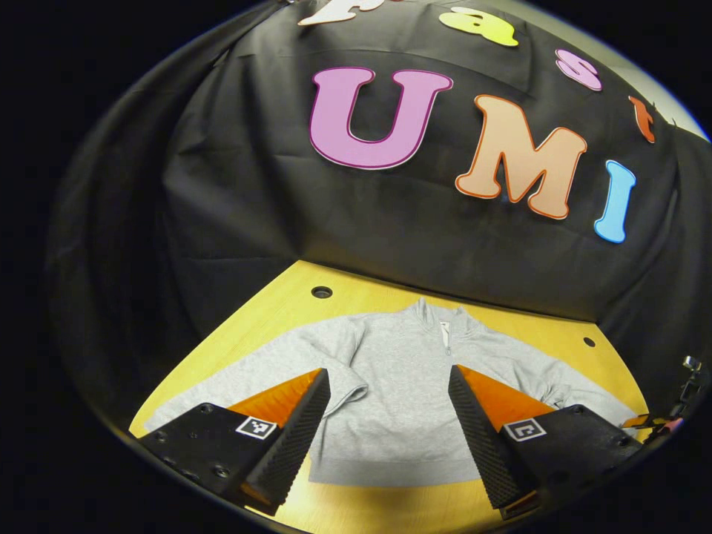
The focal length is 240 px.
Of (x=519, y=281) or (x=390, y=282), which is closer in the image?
(x=519, y=281)

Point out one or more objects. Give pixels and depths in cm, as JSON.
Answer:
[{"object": "light grey garment", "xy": [400, 386], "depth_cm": 34.1}, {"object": "counter", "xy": [289, 311], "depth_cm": 48.7}]

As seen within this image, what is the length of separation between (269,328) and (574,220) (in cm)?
73.8

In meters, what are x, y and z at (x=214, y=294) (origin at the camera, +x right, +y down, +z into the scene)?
(-0.453, 0.091, 0.655)

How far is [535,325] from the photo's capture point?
1.645 ft

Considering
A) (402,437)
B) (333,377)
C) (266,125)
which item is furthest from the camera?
(266,125)

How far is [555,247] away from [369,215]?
47.7cm

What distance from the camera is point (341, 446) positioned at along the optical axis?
8.96 inches

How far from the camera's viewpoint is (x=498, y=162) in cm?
40.1

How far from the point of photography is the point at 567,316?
0.50 meters

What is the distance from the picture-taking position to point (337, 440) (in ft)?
0.78

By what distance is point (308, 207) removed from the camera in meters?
0.60

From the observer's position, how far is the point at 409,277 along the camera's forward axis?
61.1 cm

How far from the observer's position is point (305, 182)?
0.56m

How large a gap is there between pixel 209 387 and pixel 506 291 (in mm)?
704

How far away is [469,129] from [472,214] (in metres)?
0.23

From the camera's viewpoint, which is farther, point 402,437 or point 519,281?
point 519,281

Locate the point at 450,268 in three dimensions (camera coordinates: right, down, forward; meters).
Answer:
(0.236, 0.002, 0.561)
